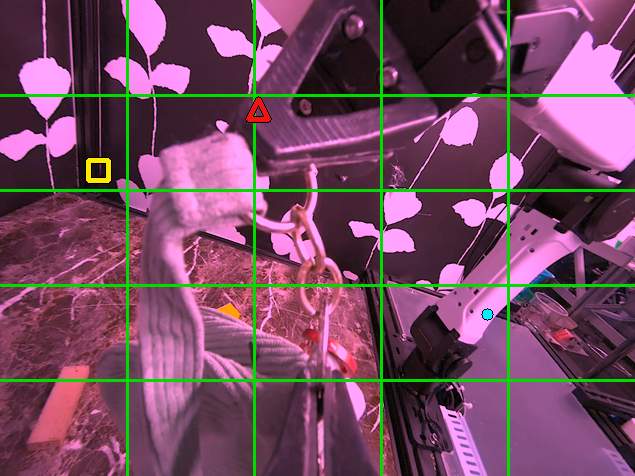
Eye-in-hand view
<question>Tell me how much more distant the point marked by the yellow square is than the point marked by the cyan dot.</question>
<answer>Approximately 26.6 cm.</answer>
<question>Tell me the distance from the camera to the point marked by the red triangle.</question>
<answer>Approximately 6.8 cm.</answer>
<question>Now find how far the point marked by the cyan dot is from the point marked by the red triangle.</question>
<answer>Approximately 41.4 cm.</answer>
